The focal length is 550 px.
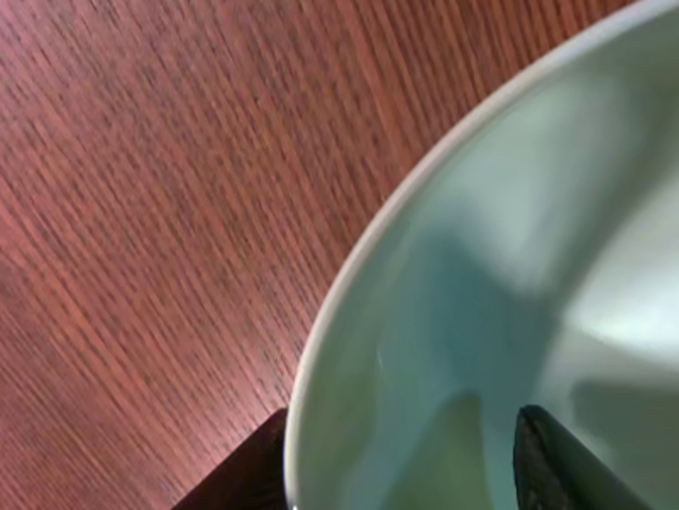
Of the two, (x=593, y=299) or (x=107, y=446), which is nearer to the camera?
(x=593, y=299)

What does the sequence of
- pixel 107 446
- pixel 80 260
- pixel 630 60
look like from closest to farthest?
1. pixel 630 60
2. pixel 80 260
3. pixel 107 446

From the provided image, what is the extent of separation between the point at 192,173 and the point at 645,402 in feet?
0.32

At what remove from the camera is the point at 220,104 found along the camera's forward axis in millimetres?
99

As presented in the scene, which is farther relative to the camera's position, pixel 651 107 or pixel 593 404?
pixel 593 404

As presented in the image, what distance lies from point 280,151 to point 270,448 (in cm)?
5.0

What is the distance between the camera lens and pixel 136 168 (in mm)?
107

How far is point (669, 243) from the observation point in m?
0.09

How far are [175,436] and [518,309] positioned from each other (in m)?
0.09

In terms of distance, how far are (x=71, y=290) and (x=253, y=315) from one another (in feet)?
0.12

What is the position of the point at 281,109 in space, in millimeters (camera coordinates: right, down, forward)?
(-10, -25, 97)

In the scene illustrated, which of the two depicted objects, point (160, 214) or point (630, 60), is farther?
point (160, 214)

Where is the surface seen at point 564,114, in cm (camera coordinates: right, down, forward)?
(3.5, -2.2, 8.0)

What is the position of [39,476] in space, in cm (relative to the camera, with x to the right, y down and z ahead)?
(-7.2, 5.4, 14.6)

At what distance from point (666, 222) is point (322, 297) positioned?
6.6 centimetres

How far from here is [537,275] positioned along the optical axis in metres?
0.10

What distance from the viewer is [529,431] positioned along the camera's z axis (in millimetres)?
83

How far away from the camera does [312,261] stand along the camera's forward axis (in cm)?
10.9

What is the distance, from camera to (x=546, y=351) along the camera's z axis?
0.336 feet

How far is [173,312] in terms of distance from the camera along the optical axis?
0.12m

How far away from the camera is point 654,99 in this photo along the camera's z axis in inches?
3.06

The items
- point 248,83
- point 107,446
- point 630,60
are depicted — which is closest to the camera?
point 630,60
